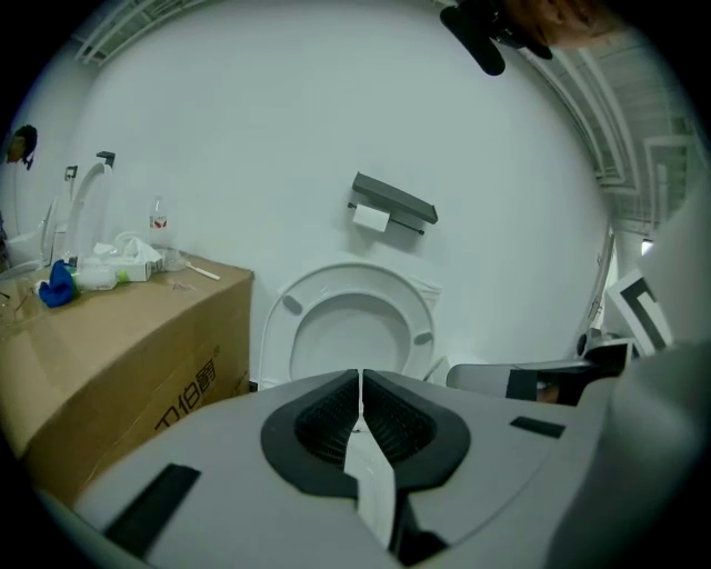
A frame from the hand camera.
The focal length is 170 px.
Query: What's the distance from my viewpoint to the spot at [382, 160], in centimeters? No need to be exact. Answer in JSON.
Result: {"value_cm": 49}
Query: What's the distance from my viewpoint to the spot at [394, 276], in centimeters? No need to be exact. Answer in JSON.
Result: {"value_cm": 32}
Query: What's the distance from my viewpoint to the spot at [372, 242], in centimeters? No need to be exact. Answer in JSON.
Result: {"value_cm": 58}
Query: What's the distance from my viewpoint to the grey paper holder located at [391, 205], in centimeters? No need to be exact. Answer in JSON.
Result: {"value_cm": 47}
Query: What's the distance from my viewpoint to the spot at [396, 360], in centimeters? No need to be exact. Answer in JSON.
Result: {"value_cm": 35}
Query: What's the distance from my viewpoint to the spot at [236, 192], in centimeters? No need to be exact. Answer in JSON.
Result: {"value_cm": 47}
